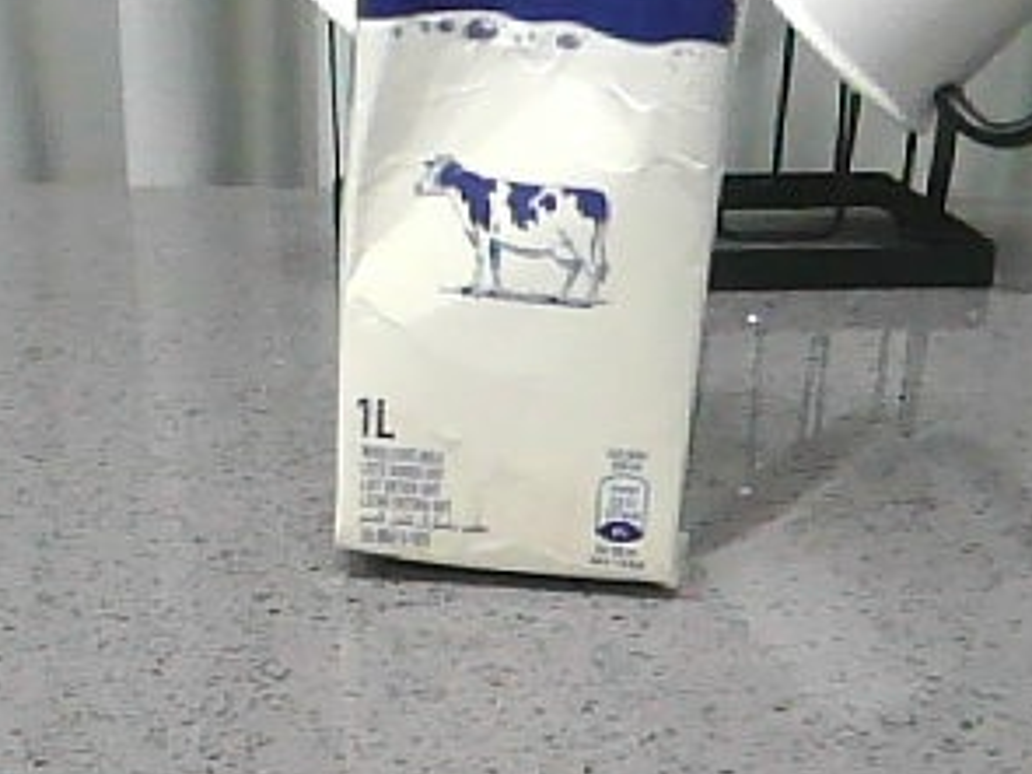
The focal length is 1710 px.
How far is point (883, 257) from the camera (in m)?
0.592
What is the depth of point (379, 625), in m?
0.349
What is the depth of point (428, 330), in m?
0.341
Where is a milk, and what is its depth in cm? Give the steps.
Location: (550, 1)
Edge pixels: (349, 192), (711, 223)
Span in the image = √((711 - 349)² + (223 - 192)²) = 363 px
Real span ≈ 7.0 cm
Depth = focal length · real span / span in the image = 1710 · 7.0 / 363 = 33.0 cm
